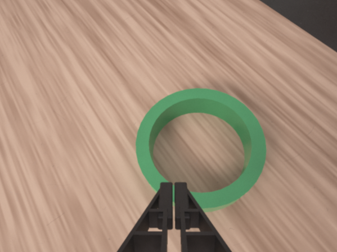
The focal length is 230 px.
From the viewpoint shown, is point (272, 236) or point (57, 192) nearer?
point (272, 236)

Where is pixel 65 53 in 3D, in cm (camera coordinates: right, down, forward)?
(-11.6, -8.2, 26.0)

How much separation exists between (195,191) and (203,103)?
0.072m

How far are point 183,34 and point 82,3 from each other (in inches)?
5.67

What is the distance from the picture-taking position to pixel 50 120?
0.221m

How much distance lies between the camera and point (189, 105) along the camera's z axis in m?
0.201

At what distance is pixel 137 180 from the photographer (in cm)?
18.9

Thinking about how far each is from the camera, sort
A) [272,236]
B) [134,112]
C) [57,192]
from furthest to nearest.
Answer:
1. [134,112]
2. [57,192]
3. [272,236]

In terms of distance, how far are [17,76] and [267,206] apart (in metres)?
0.273

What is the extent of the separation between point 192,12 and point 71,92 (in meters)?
0.165

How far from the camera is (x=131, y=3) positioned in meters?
0.290

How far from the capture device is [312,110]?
0.206m

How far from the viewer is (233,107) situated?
0.609 feet

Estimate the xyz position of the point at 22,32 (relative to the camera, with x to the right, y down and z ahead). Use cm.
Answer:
(-17.9, -11.5, 28.1)

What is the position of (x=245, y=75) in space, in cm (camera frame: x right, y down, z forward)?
(7.5, -5.0, 22.8)

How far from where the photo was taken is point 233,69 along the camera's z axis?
0.761 feet

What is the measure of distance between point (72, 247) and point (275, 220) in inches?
5.86

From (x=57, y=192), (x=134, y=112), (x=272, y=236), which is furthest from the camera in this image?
(x=134, y=112)

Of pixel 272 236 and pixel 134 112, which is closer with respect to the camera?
pixel 272 236

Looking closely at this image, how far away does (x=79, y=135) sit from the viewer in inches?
8.34

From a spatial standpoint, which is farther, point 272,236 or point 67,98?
point 67,98

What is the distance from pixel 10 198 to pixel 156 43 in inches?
7.94

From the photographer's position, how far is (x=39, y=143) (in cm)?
21.1
